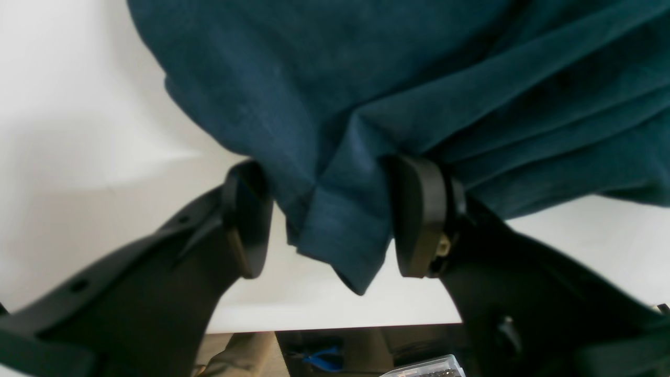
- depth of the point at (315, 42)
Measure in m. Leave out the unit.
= 0.091
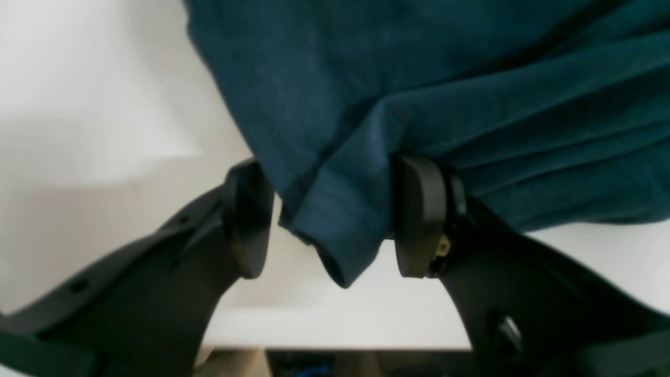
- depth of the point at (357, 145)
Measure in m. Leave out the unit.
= 0.091
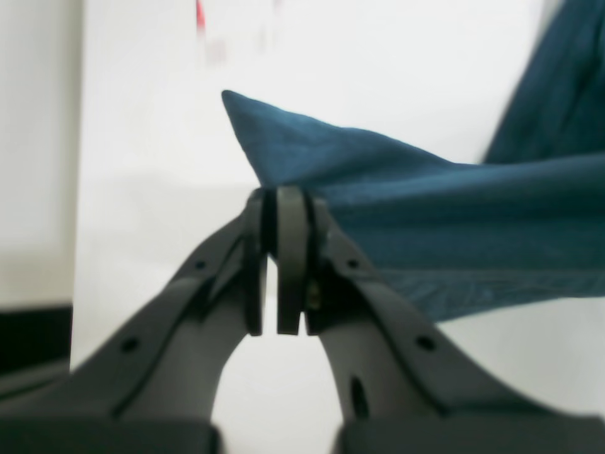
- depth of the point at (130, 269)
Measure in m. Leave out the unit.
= 0.313
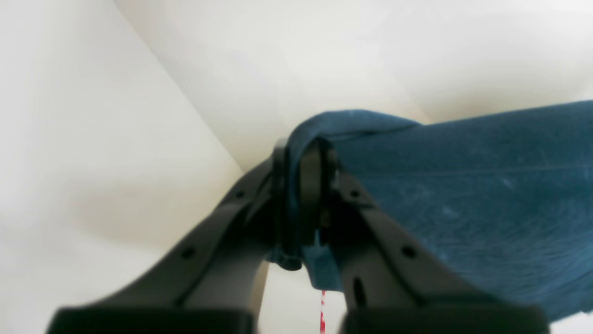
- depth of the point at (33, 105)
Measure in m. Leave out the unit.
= 0.316
